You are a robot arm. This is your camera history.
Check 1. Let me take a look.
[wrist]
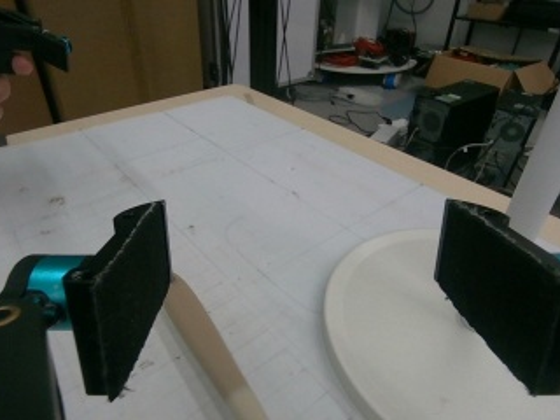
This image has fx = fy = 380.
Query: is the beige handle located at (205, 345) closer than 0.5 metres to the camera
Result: Yep.
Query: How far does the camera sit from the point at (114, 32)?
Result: ~1.758 metres.
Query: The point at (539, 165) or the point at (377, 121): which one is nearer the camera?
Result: The point at (539, 165).
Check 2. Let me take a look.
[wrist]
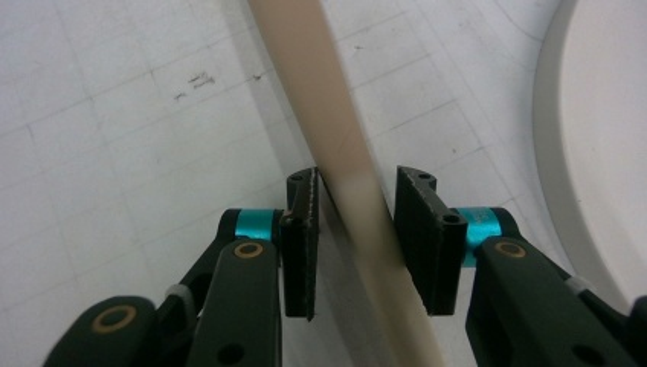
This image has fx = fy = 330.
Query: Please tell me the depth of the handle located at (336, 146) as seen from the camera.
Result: ~0.090 metres.
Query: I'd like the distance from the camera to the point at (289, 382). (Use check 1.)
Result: ~0.236 metres.
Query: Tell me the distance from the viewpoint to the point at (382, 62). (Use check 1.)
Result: ~2.932 metres.
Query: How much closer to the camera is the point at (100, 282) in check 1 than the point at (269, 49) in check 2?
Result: 0.055 metres.
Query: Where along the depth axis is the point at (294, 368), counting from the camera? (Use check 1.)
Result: ~0.245 metres.
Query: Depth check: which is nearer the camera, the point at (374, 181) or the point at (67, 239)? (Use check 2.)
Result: The point at (374, 181).
